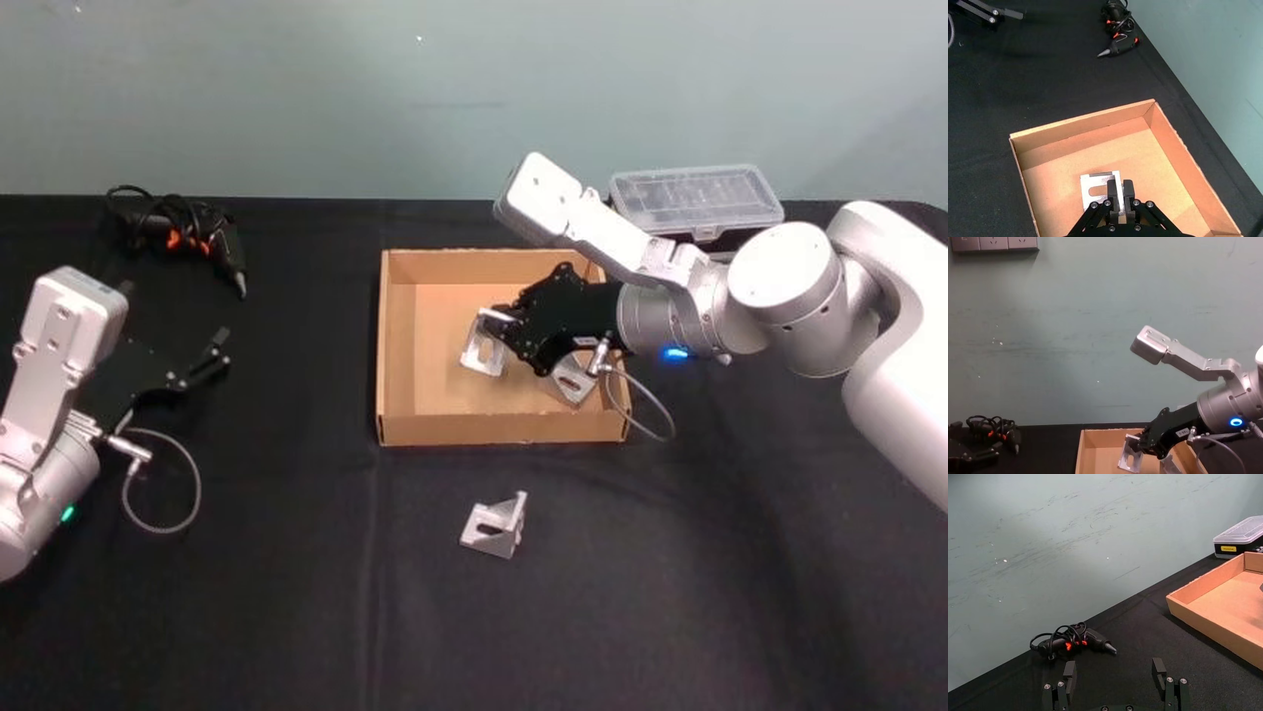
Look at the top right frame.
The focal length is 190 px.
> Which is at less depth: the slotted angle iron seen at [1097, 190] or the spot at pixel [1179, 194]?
the slotted angle iron seen at [1097, 190]
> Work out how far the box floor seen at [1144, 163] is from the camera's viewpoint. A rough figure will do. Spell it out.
two hundred seventy-two millimetres
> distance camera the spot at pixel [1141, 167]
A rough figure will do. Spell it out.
two hundred sixty-seven millimetres
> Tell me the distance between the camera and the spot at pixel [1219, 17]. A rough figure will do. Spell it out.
five hundred fifty-six millimetres
